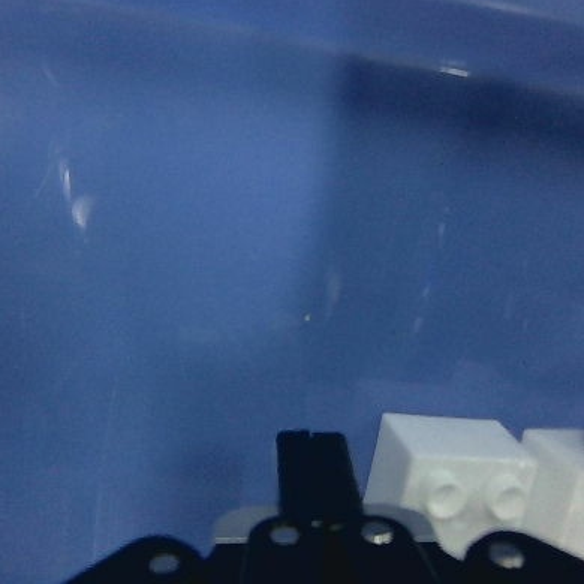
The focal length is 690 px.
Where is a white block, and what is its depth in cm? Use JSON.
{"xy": [463, 472], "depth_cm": 15.6}
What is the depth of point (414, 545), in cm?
11.1
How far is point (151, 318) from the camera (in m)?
0.16
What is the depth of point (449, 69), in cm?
15.4
